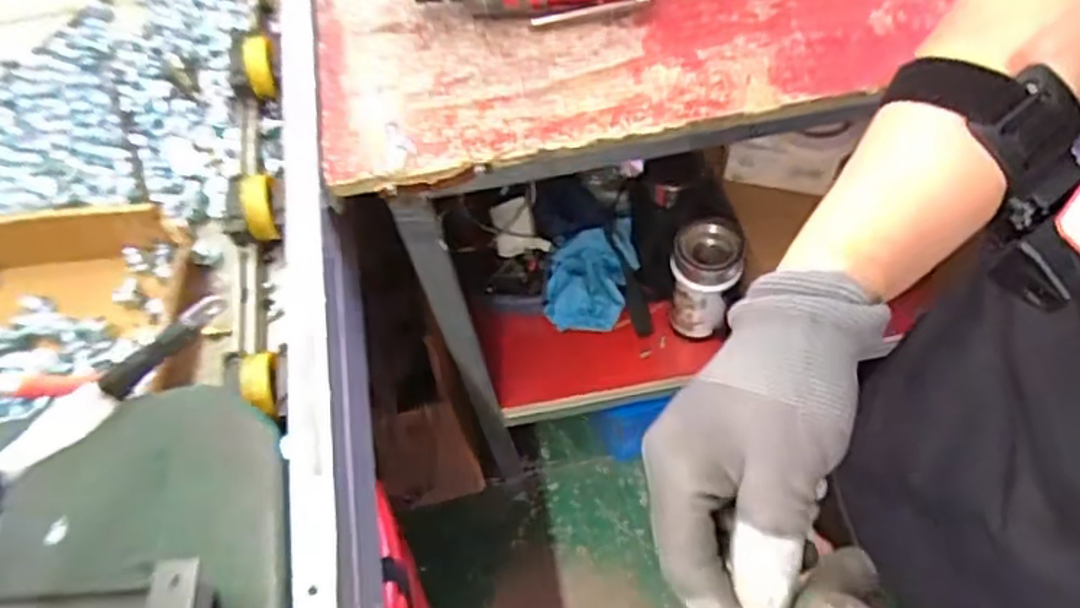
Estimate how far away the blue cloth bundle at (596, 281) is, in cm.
106.1
